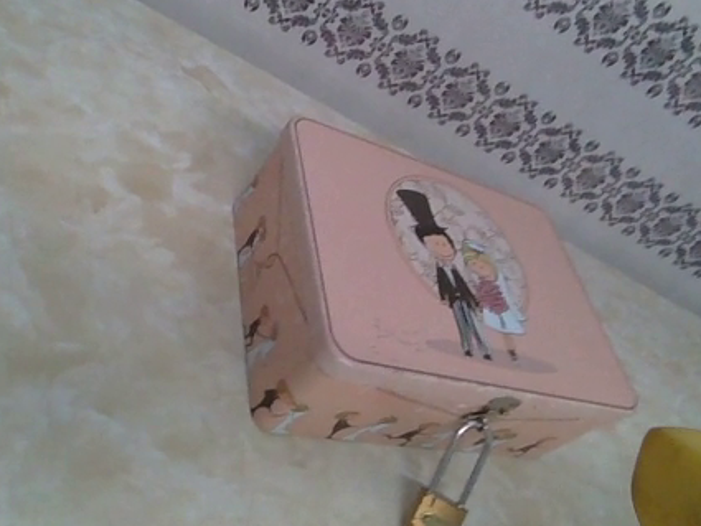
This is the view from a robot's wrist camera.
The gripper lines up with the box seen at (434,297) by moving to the right.
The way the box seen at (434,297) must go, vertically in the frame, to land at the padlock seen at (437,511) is down.
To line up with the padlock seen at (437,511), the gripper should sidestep right.
